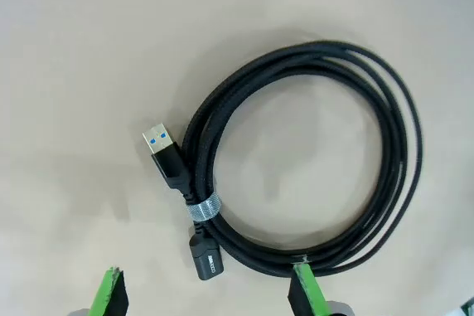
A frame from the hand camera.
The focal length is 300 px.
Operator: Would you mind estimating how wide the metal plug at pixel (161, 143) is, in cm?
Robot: 1.2 cm
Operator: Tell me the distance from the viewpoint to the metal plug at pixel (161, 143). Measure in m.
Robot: The depth is 0.147 m.
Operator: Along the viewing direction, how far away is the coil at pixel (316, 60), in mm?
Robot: Looks like 136 mm.
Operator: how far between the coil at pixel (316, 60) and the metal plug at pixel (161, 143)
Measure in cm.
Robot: I'd say 9.1 cm.
